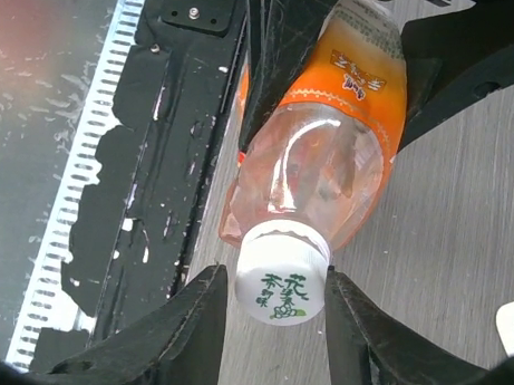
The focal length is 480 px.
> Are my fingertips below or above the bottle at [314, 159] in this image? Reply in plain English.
The fingertips appear below the bottle at [314, 159] in the image.
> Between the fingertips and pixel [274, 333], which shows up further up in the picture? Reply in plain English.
The fingertips are further up in the picture.
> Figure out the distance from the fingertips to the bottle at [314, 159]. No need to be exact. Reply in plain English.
The bottle at [314, 159] lies roughly 5 cm from the fingertips.
